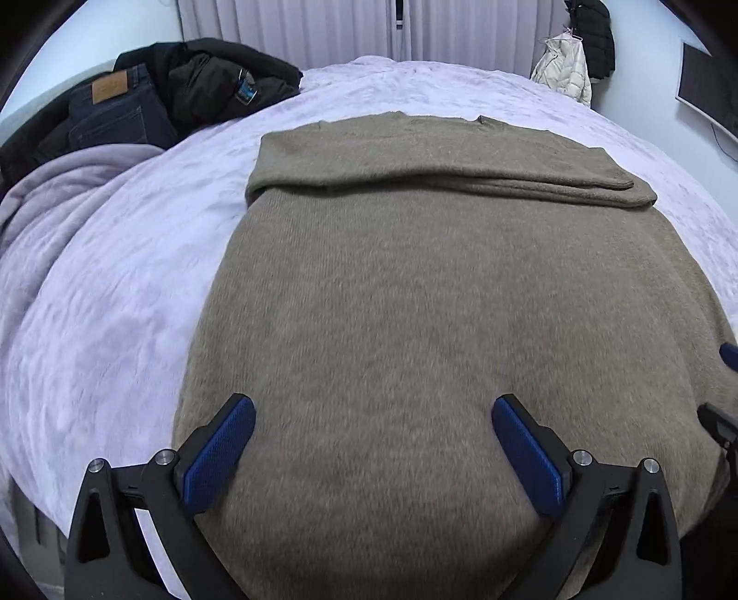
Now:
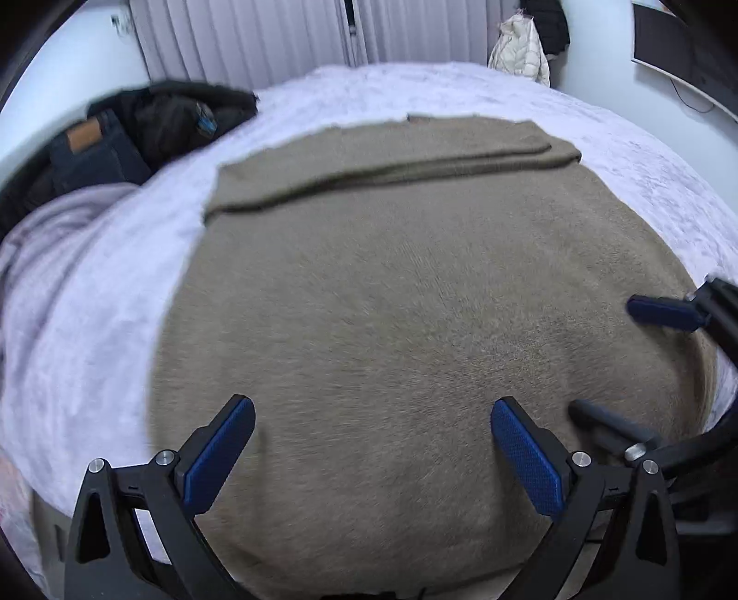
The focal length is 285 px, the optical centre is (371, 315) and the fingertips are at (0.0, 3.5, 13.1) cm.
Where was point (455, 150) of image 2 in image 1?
[547, 169]
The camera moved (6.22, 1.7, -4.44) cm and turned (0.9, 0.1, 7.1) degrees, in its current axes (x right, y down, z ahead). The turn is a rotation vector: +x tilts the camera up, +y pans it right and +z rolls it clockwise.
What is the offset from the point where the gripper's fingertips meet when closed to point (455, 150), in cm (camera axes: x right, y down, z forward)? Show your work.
Match in image 1: (547, 169)
Lens distortion: too large to triangulate
Estimated depth ≈ 24.7 cm
Right of the camera ≈ 8.5 cm
Down from the camera ≈ -16.7 cm
Offset = (right, down, depth) − fingertips = (8.5, -16.7, 24.7) − (0.0, 3.5, 13.1) = (8.5, -20.2, 11.6) cm
Between the fingers? no
